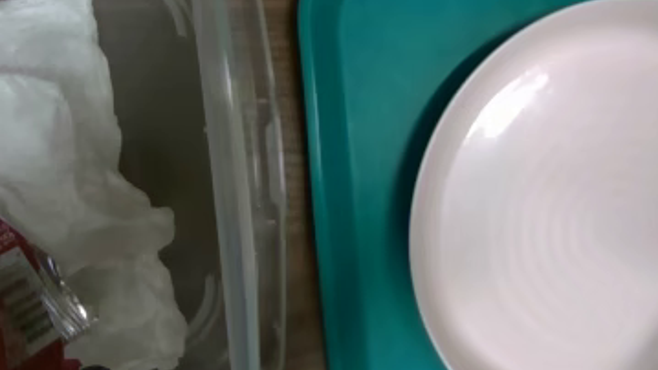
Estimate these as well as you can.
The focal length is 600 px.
The napkin at (39, 97) lies at roughly 19.9 centimeters from the camera.
From where the picture was taken, pixel (184, 229) is about 23.5 centimeters away.
Pixel (99, 66) lies at roughly 21.9 centimeters from the camera.
Of pixel (576, 317) and pixel (94, 237), the one sitting further away is pixel (576, 317).
Pixel (519, 127) is at a depth of 23.7 centimeters.
